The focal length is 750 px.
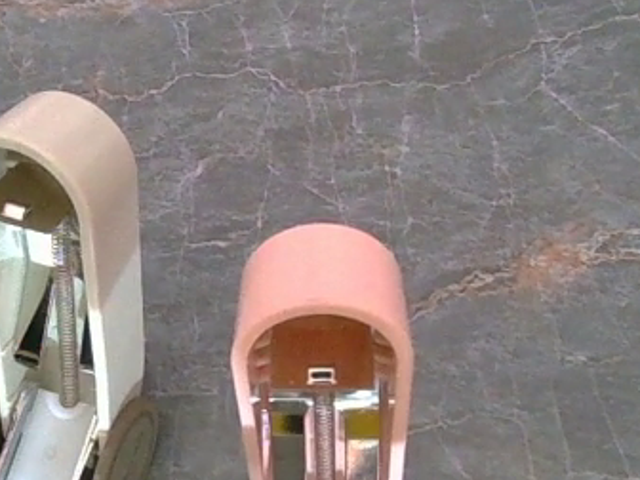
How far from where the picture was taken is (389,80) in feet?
0.601

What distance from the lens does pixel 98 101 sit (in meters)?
0.183

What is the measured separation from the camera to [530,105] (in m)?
0.179

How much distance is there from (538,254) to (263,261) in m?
0.087

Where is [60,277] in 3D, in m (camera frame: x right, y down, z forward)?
(-0.042, 0.006, 0.117)

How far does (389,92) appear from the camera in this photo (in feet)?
0.596

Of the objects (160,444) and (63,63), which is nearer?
(160,444)

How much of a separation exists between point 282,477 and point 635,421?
0.256 feet

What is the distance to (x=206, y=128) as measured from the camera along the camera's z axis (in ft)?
0.588

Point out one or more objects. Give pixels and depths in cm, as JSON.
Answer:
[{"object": "pink stapler", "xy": [319, 362], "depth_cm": 9.1}, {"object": "beige stapler", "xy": [58, 305], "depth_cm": 12.0}]

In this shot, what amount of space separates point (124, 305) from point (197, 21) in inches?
3.87

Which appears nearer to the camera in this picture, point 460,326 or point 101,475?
point 101,475

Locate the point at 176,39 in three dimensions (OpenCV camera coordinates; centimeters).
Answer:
(-3.6, -5.0, 19.0)

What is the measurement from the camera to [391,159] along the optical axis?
174mm

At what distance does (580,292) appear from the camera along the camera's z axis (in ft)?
0.526

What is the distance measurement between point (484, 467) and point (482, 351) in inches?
0.94

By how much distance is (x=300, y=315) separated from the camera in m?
0.087

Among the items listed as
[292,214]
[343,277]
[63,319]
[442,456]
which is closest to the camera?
[343,277]
